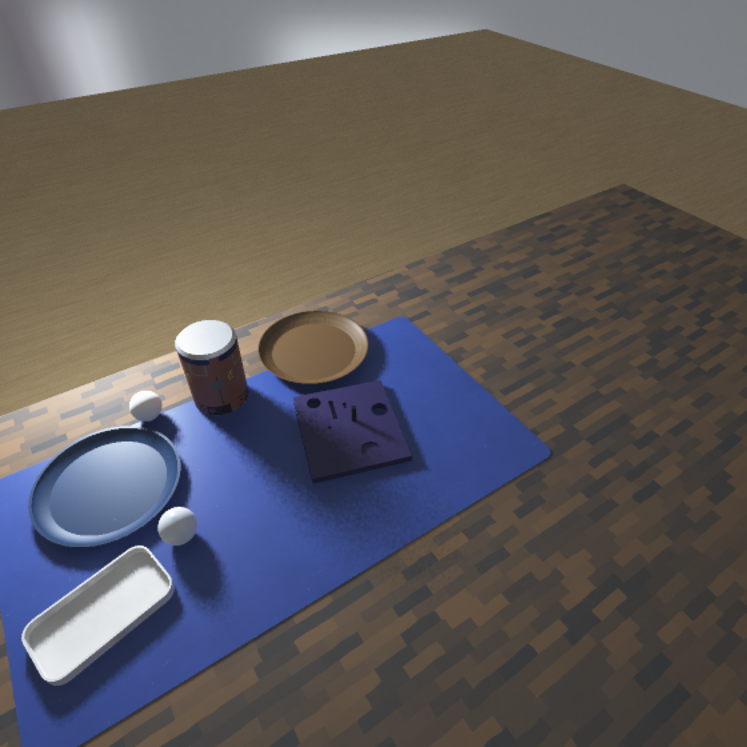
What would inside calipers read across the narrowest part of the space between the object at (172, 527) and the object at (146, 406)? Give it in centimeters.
15
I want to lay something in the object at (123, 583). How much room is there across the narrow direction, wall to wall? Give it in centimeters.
7
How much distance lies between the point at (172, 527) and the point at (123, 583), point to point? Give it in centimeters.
7
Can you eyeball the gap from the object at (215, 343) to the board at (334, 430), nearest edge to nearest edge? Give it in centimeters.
6
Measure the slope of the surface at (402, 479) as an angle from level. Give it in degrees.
0
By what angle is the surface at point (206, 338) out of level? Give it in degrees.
0
